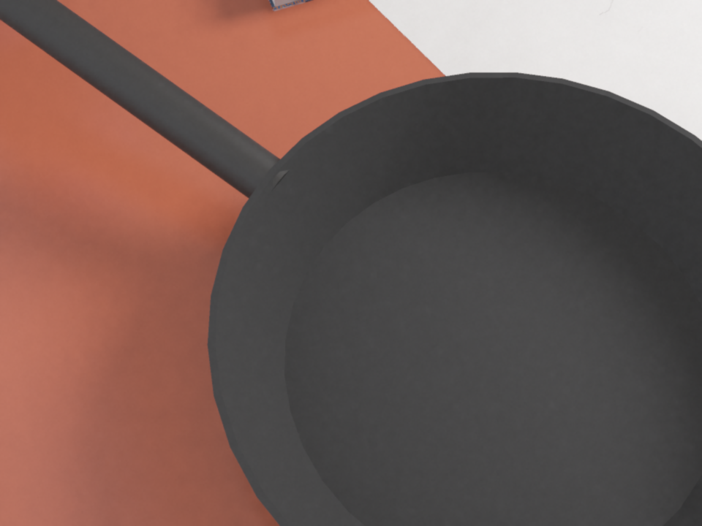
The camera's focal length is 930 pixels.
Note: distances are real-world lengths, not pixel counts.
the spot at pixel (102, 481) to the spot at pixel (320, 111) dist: 8 inches.
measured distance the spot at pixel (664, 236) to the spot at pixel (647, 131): 2 inches.
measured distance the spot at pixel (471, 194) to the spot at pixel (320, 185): 3 inches.
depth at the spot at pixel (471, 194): 17 inches.
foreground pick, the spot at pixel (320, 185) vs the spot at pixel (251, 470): The spot at pixel (251, 470).
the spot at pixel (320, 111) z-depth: 18 inches.
